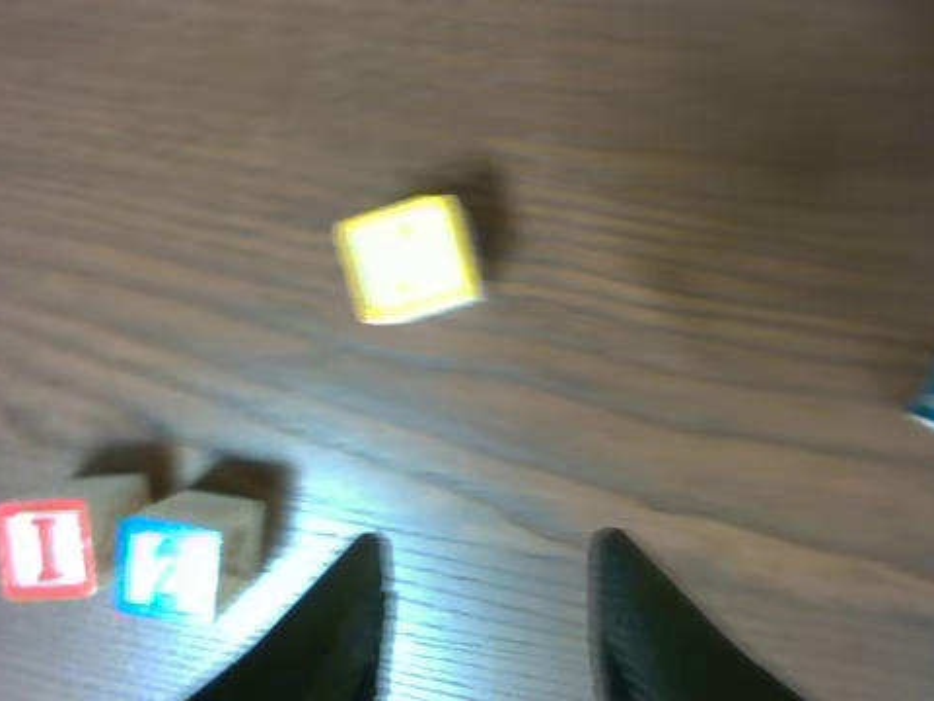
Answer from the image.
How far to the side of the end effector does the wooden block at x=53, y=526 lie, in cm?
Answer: Left by 12.9 centimetres.
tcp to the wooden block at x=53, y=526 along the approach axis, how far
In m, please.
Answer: Roughly 0.075 metres.
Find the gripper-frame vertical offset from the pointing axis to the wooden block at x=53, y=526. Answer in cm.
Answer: Down by 5.5 centimetres.
